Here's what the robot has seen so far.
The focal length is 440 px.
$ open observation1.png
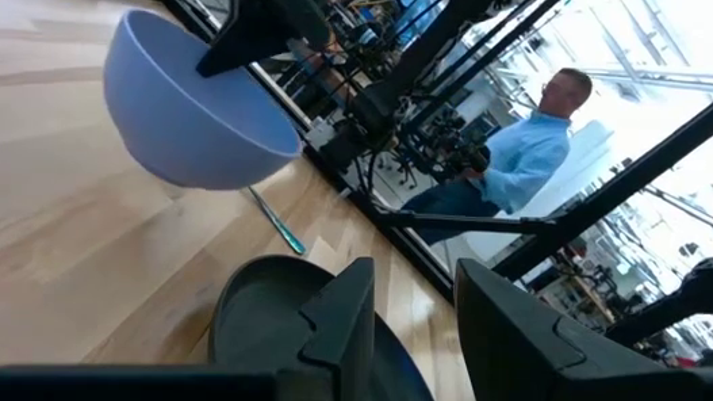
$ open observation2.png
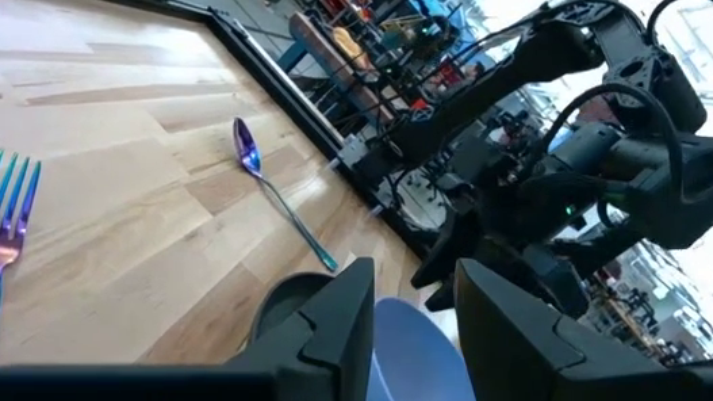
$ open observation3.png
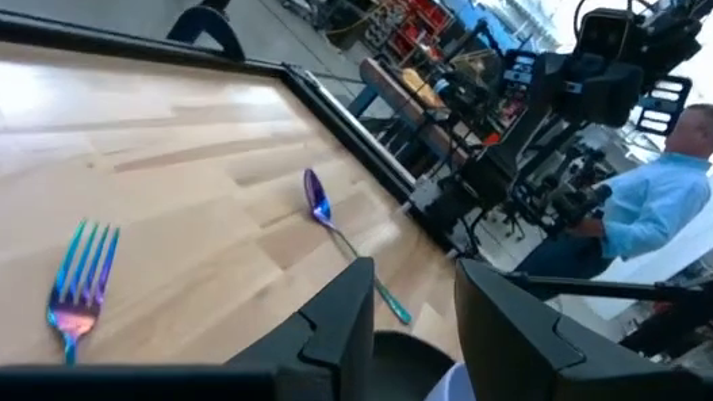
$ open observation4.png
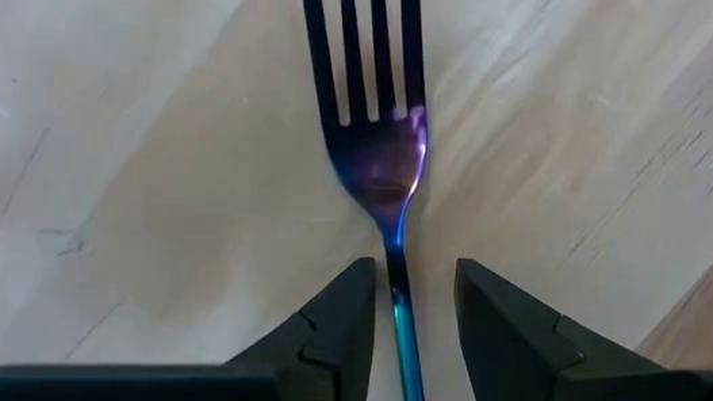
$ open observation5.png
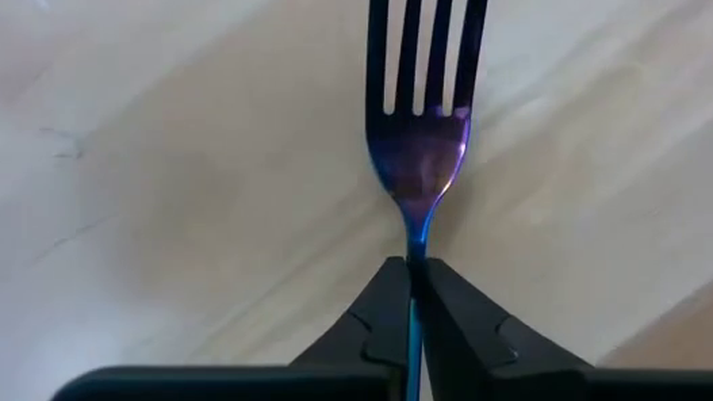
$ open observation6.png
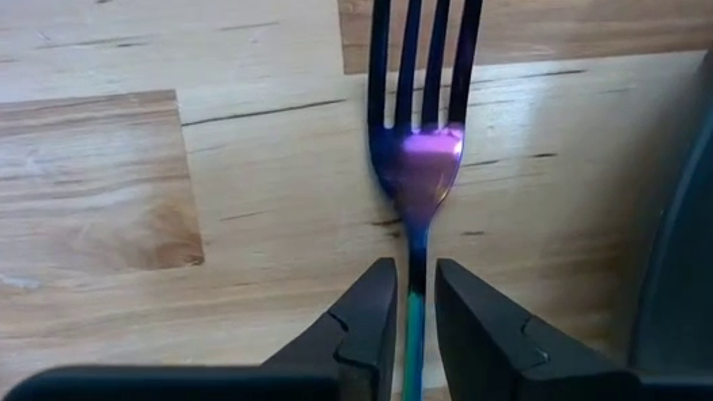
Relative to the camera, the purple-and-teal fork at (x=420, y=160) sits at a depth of 11 cm.
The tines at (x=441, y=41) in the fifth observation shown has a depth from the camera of 10 cm.
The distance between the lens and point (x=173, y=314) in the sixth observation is 12 cm.
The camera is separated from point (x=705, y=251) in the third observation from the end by 11 cm.
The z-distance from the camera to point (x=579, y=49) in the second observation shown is 47 cm.
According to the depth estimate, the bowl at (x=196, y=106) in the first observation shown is 26 cm from the camera.
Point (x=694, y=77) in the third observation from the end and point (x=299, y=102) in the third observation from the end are 10 cm apart.
